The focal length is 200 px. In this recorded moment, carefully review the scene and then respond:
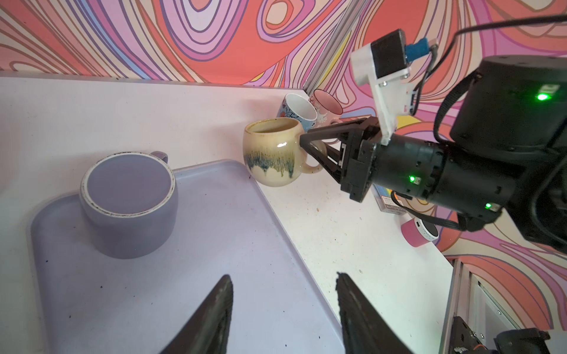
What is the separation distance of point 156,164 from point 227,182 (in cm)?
14.1

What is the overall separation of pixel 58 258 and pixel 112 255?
4.5 cm

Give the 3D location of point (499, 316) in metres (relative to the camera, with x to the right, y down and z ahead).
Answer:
(0.552, 0.346, 0.511)

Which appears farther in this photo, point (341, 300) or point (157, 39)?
point (157, 39)

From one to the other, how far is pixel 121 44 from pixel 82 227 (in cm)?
32.2

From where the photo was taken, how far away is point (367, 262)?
1.330 ft

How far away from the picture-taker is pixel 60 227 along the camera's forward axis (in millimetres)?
218

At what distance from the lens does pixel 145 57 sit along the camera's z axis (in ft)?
1.322

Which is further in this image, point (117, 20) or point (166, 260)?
point (117, 20)

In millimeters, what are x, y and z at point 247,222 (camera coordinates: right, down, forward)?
(-62, 76, 327)

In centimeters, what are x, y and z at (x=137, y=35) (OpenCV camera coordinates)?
(-27.8, -24.3, 37.2)

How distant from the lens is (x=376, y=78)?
188 millimetres

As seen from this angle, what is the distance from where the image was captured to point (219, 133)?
1.365 feet

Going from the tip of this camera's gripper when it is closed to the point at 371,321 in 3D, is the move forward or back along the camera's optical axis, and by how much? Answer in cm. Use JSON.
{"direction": "back", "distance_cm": 2.9}

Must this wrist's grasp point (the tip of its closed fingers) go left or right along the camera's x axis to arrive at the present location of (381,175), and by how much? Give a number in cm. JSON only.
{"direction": "right", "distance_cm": 10.3}

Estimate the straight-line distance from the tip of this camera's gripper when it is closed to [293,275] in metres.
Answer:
0.241

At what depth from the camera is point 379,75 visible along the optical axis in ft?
0.610

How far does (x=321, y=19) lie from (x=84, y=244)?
0.719 m

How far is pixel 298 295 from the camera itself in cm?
29.8

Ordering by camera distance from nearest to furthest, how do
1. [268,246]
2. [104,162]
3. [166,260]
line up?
[104,162], [166,260], [268,246]

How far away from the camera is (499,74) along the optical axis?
13.8 centimetres

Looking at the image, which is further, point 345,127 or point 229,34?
point 229,34

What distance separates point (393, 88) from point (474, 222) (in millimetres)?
143

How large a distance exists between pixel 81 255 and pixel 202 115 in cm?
29.2

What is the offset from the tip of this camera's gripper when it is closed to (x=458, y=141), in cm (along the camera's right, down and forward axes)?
(15.0, -7.7, 7.7)

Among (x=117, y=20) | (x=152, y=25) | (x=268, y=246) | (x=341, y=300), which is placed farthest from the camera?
(x=152, y=25)

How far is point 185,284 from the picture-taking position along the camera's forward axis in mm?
242
